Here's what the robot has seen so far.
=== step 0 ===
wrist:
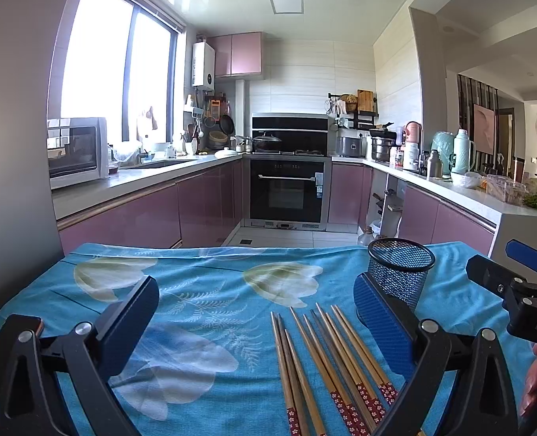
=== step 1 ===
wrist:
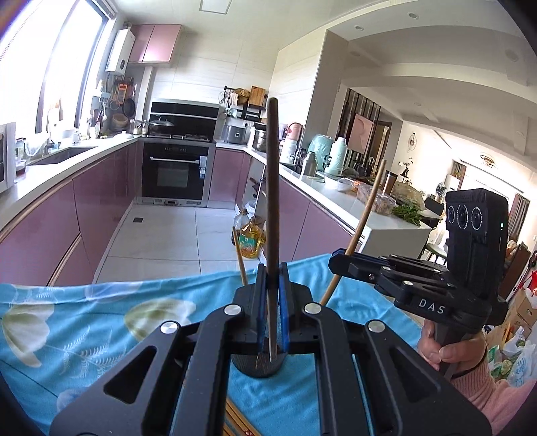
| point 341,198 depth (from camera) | 3 feet |
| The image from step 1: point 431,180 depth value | 12 feet |
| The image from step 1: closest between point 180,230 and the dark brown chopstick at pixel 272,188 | the dark brown chopstick at pixel 272,188 |
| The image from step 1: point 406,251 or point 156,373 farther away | point 406,251 |
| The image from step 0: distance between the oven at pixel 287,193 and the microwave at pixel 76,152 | 7 feet |
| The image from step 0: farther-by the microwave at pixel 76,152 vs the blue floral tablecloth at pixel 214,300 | 1 foot |
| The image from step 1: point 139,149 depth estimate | 6 feet |
